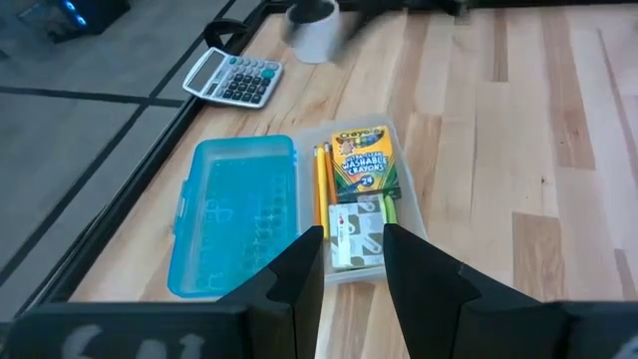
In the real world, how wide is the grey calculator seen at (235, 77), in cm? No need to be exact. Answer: 16
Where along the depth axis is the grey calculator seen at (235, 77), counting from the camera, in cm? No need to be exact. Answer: 58
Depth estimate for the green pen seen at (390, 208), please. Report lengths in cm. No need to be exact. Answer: 37
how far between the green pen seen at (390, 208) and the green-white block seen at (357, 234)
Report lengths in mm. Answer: 49
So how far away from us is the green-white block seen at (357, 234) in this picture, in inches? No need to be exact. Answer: 14
